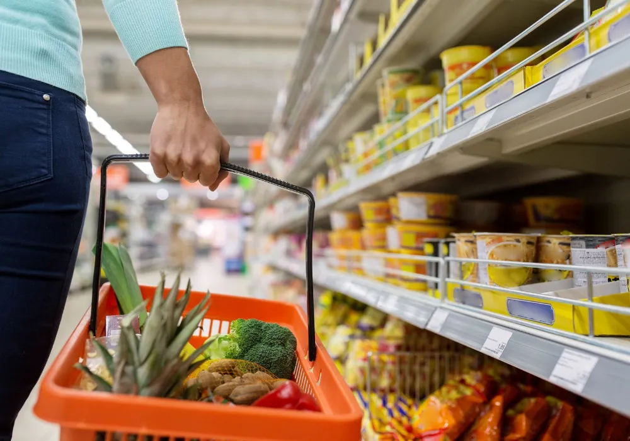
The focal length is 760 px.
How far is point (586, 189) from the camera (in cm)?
185.9
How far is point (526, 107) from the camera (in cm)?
115.1
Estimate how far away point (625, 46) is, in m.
0.96
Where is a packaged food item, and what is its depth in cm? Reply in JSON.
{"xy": [554, 211], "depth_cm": 162.0}
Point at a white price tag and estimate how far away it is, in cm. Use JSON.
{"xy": [573, 370], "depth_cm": 101.2}
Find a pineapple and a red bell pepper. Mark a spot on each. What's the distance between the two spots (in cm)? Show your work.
Pineapple: pixel (153, 348), depth ≈ 96.5 cm
Red bell pepper: pixel (288, 399), depth ≈ 99.0 cm
Offset in the image plane ≈ 18.4 cm
Depth offset = 99.0 − 96.5 = 2.5 cm
Total distance = √(offset in the image plane² + depth offset²) = √(18.4² + 2.5²) = 18.6 cm
